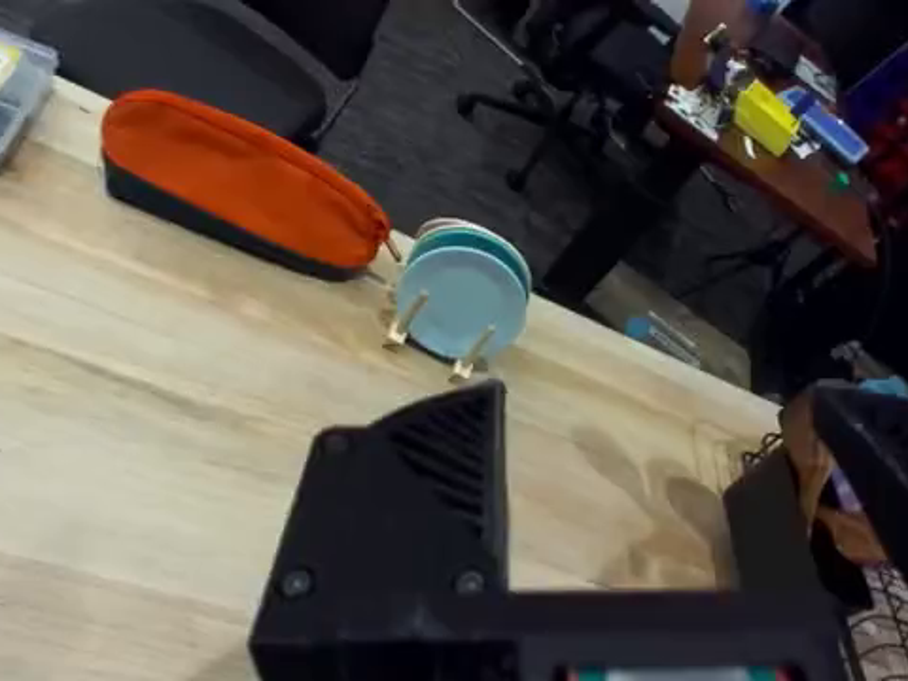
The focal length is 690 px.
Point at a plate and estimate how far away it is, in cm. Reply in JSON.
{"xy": [470, 282], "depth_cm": 59.3}
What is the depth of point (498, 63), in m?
2.979
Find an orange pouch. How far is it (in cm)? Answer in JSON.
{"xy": [201, 169], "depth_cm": 56.5}
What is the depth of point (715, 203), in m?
3.197
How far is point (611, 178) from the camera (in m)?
2.836
